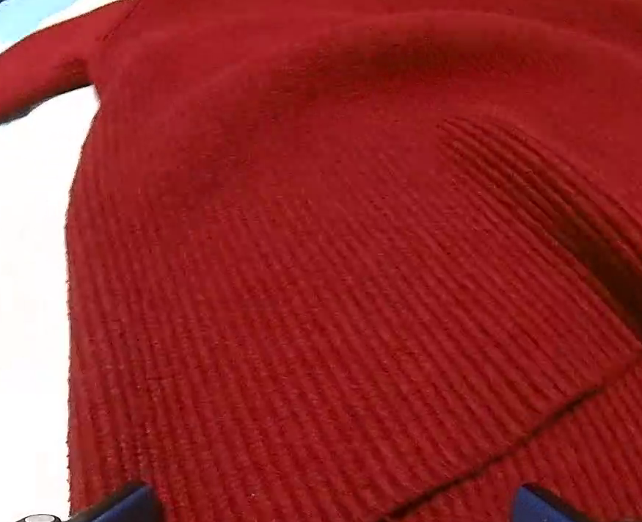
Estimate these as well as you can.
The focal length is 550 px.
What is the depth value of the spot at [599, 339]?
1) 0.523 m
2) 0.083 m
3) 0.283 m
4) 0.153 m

4

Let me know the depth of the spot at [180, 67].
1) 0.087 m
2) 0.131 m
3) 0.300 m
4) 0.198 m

3

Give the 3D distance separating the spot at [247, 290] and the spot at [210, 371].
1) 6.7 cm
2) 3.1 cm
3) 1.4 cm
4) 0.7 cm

2

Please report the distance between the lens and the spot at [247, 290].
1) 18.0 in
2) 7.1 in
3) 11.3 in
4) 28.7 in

2

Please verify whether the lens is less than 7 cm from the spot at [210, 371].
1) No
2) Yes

1

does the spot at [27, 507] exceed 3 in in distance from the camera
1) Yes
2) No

1

